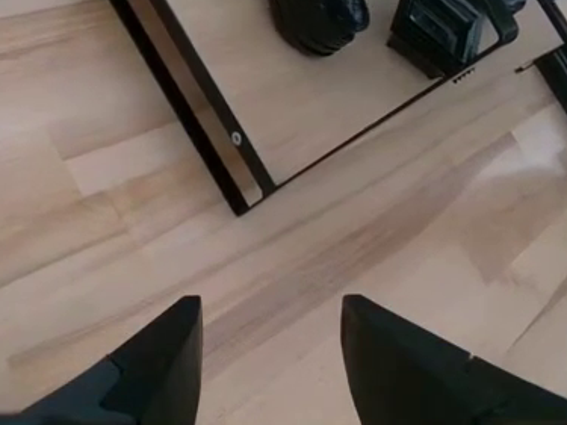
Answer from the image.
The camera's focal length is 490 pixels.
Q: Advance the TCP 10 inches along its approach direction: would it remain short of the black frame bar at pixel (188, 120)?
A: No
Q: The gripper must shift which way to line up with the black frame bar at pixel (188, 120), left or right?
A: left
